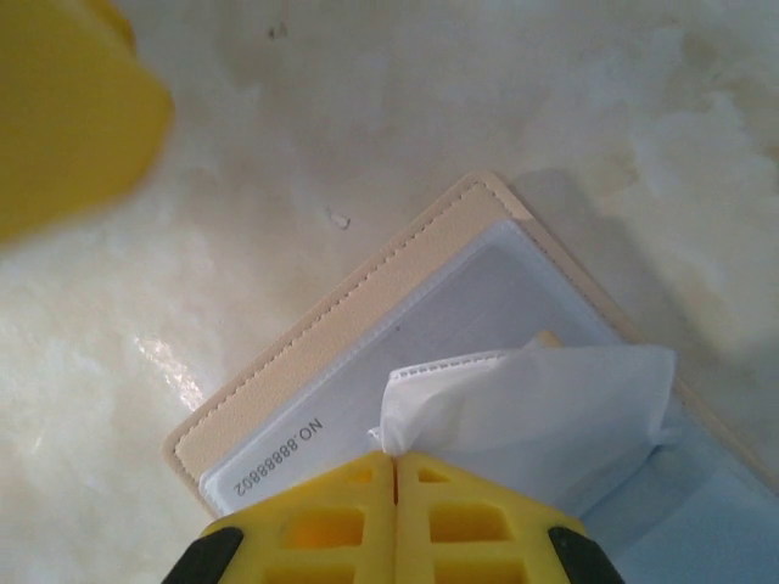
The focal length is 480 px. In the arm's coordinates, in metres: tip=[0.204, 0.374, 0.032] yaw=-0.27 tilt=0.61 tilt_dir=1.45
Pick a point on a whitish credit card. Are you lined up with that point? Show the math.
Whitish credit card: at (319, 410)
Going straight down, the gripper lands at: (401, 457)
Offset right in the picture ≈ -0.021 m
Offset up in the picture ≈ 0.011 m
Picture right, in the arm's axes = (cos(yaw), sin(yaw)) = (cos(-0.27), sin(-0.27)) = (0.964, -0.267)
Picture up, in the arm's axes = (-sin(yaw), cos(yaw)) = (0.267, 0.964)
Move = offset right × picture right + offset up × picture up = -0.021 × (0.964, -0.267) + 0.011 × (0.267, 0.964) = (-0.017, 0.016) m
New position = tip + move = (0.204, 0.374) + (-0.017, 0.016) = (0.187, 0.390) m
Distance to move = √((-0.017)² + 0.016²) = 0.023 m
Lined up (within 0.02 m)? 0.023 ≥ 0.02, so no
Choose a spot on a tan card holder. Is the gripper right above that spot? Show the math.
Tan card holder: at (306, 321)
Going straight down, the gripper lands at: (401, 457)
Offset right in the picture ≈ -0.024 m
Offset up in the picture ≈ 0.033 m
Picture right, in the arm's axes = (cos(yaw), sin(yaw)) = (cos(-0.27), sin(-0.27)) = (0.964, -0.267)
Picture up, in the arm's axes = (-sin(yaw), cos(yaw)) = (0.267, 0.964)
Move = offset right × picture right + offset up × picture up = -0.024 × (0.964, -0.267) + 0.033 × (0.267, 0.964) = (-0.014, 0.038) m
New position = tip + move = (0.204, 0.374) + (-0.014, 0.038) = (0.190, 0.412) m
Distance to move = √((-0.014)² + 0.038²) = 0.040 m
Lined up (within 0.02 m)? 0.040 ≥ 0.02, so no
